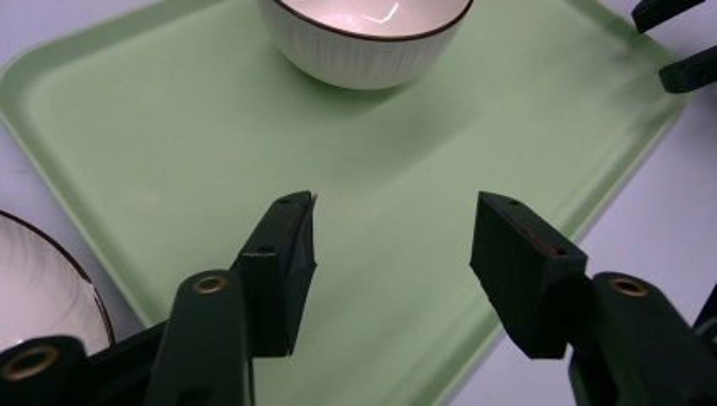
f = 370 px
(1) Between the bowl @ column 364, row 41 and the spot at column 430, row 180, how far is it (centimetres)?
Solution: 9 cm
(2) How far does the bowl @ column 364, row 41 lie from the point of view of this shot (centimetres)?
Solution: 16 cm
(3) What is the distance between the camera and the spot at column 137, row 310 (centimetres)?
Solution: 15 cm
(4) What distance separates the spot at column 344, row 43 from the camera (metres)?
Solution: 0.16 m
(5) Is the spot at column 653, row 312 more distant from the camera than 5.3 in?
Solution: no
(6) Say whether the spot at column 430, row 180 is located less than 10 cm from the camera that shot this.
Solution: no
